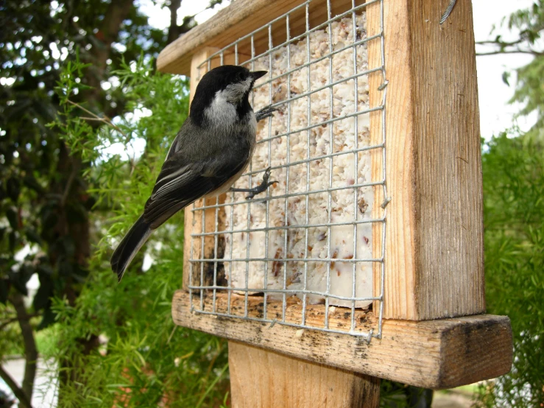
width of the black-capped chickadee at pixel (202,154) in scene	49 millimeters
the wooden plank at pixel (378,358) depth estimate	281 millimeters
